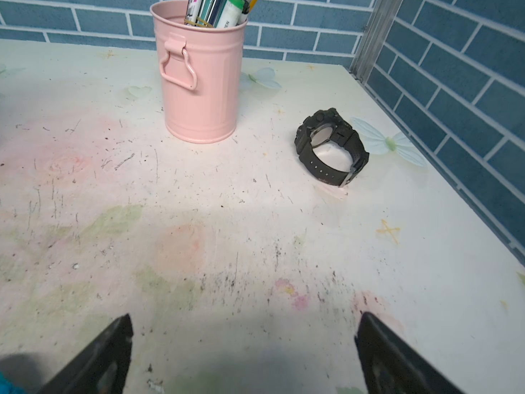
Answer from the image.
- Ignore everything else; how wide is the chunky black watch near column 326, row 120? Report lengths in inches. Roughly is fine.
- approximately 3 inches
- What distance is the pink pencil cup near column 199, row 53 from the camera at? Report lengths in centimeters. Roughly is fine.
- approximately 23 centimeters
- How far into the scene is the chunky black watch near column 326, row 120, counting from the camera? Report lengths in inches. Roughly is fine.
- approximately 11 inches
